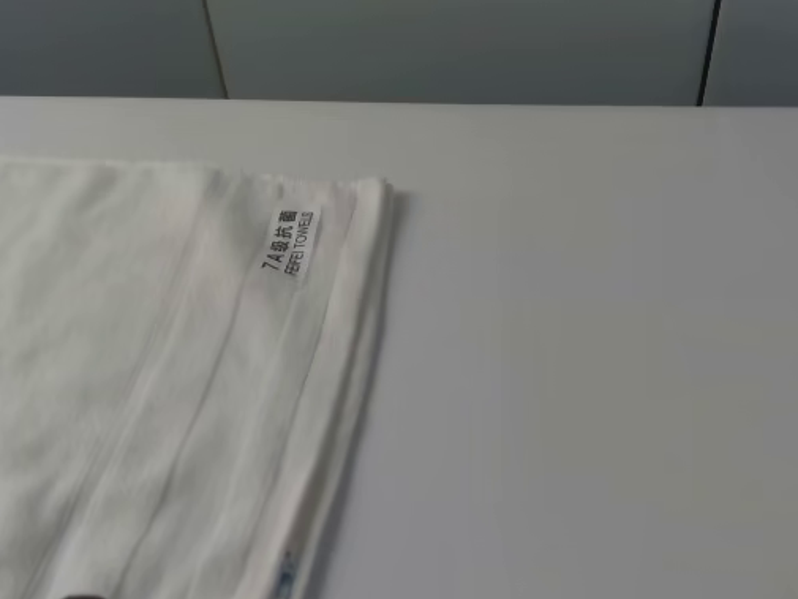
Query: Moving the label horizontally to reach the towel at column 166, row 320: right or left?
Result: Left
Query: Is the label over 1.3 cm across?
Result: Yes
